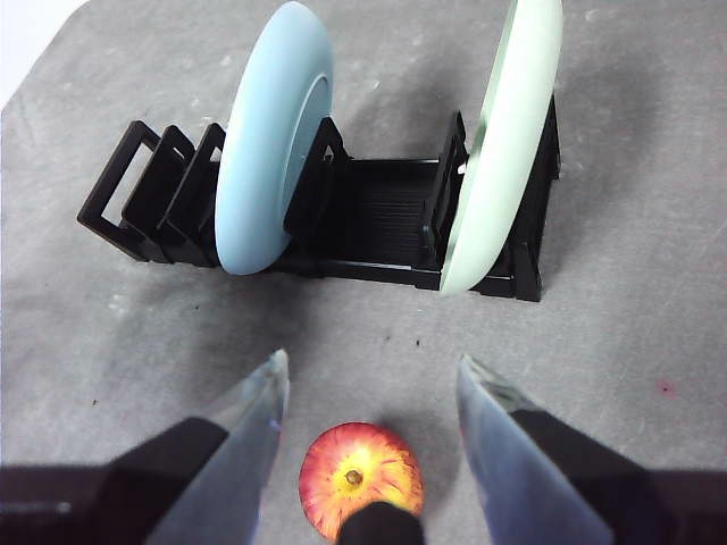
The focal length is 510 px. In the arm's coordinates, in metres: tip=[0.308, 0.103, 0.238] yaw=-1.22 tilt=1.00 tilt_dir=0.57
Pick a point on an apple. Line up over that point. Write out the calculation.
Apple: pixel (359, 464)
Going straight down, the gripper lands at: (486, 510)
Error right in the image: about -0.062 m
Error up in the image: about 0.017 m
Image right, in the arm's axes = (cos(yaw), sin(yaw)) = (cos(-1.22), sin(-1.22)) = (0.344, -0.939)
Image up, in the arm's axes = (-sin(yaw), cos(yaw)) = (0.939, 0.344)
Move = error right * image right + error up * image up = -0.062 * (0.344, -0.939) + 0.017 * (0.939, 0.344) = (-0.005, 0.064) m
Target = tip + move = (0.308, 0.103) + (-0.005, 0.064) = (0.303, 0.167) m
Distance to move = sqrt((-0.005)^2 + 0.064^2) = 0.064 m
Lined up before the move (within 0.02 m)? 0.064 >= 0.02, so no
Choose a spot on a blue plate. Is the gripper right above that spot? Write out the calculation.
Blue plate: pixel (281, 105)
Going straight down, the gripper lands at: (486, 510)
Error right in the image: about -0.073 m
Error up in the image: about 0.194 m
Image right, in the arm's axes = (cos(yaw), sin(yaw)) = (cos(-1.22), sin(-1.22)) = (0.344, -0.939)
Image up, in the arm's axes = (-sin(yaw), cos(yaw)) = (0.939, 0.344)
Move = error right * image right + error up * image up = -0.073 * (0.344, -0.939) + 0.194 * (0.939, 0.344) = (0.157, 0.135) m
Target = tip + move = (0.308, 0.103) + (0.157, 0.135) = (0.465, 0.238) m
Distance to move = sqrt(0.157^2 + 0.135^2) = 0.207 m
Lined up (within 0.02 m)? 0.207 >= 0.02, so no
